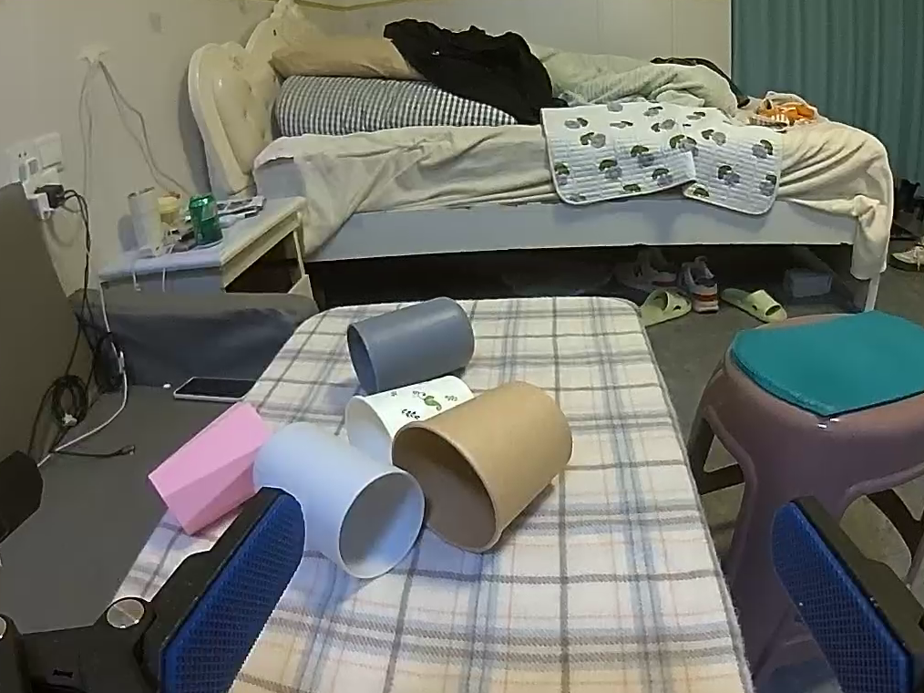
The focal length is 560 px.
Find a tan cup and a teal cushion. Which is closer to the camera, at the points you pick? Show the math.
Tan cup: pixel (487, 454), depth ≈ 30.5 cm
Teal cushion: pixel (867, 359), depth ≈ 58.5 cm
Comparison: 30.5 < 58.5
Answer: tan cup
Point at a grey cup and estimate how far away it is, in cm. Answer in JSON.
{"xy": [415, 343], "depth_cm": 47.6}
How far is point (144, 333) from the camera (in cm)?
85.2
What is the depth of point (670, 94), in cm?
168.9
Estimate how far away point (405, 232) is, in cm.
155.5
